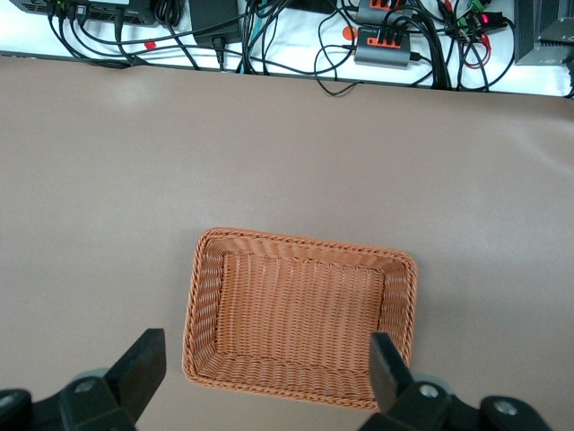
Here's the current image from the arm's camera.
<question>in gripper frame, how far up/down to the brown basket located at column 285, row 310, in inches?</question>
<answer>5 in down.</answer>
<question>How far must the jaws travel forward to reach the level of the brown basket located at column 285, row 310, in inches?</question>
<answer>16 in forward.</answer>
